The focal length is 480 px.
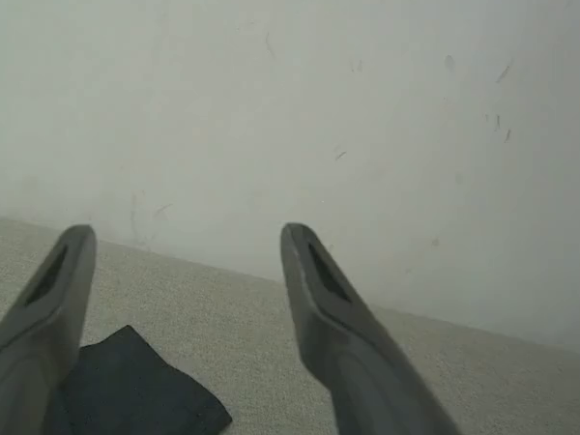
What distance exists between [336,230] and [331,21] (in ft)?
0.84

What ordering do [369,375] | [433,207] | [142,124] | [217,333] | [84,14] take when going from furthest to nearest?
[433,207] > [142,124] > [84,14] > [217,333] > [369,375]

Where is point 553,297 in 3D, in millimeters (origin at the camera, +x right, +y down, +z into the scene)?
(335, 101, 691)

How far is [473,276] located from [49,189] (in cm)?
55.9

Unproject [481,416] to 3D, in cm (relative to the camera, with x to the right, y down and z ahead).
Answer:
(13.8, 14.5, 39.2)

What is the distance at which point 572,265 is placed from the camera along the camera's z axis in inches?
26.42

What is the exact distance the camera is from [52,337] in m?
0.08

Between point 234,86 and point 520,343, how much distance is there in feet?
1.31

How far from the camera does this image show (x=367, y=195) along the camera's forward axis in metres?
0.61

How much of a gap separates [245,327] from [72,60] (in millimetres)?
366

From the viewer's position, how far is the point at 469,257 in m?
0.66

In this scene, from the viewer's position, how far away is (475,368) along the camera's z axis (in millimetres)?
452

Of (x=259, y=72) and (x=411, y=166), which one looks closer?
(x=259, y=72)

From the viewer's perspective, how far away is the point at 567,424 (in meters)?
0.42

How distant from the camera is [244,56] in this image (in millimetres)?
529

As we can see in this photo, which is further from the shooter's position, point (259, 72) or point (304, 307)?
point (259, 72)

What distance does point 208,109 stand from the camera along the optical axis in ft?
1.81

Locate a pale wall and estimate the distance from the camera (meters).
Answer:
[208,28], 0.512 meters
